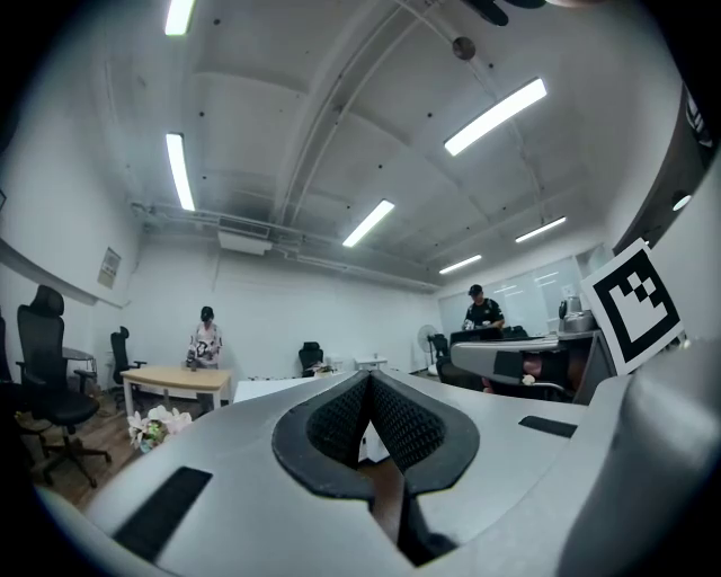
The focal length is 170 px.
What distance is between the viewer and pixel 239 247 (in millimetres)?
2920

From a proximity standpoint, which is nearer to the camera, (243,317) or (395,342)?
(243,317)

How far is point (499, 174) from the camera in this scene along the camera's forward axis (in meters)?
2.41

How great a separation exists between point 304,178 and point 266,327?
286.5cm

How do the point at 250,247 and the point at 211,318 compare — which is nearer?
the point at 211,318

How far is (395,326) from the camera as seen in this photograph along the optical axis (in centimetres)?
480.1

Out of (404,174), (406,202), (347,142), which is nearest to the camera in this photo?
(347,142)

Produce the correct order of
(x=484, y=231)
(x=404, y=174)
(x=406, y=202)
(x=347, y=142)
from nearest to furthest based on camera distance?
(x=347, y=142)
(x=404, y=174)
(x=406, y=202)
(x=484, y=231)

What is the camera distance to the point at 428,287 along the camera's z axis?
5900mm

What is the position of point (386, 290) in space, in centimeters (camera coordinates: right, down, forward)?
(70.8, 7.9, 501.6)

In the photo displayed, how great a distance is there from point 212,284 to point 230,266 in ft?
1.71

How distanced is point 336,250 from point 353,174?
6.960 ft

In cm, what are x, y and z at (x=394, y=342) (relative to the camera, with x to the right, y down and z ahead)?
(89.1, 153.5, 462.0)

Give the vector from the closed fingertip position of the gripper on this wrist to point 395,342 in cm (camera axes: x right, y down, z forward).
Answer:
(91.8, 148.6, 452.2)

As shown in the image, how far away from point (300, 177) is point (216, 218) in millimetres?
1732

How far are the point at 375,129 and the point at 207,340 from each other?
3877mm

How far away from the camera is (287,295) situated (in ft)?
11.48

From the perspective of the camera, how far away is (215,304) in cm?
267.7

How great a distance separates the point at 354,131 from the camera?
72.48 inches

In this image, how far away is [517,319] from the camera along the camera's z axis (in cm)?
391.8

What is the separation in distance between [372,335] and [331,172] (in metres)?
3.70

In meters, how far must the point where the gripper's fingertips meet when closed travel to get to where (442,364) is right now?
1.14

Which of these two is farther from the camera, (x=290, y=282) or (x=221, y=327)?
(x=290, y=282)

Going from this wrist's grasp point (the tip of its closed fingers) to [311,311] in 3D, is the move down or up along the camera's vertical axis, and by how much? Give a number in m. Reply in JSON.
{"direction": "down", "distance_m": 0.484}

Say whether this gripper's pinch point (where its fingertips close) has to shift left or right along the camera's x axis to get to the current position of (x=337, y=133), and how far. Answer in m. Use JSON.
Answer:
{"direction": "left", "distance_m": 0.359}

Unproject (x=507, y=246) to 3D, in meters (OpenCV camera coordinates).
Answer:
(4.522, -1.297, 4.329)

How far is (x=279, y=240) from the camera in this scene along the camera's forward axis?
3176 mm
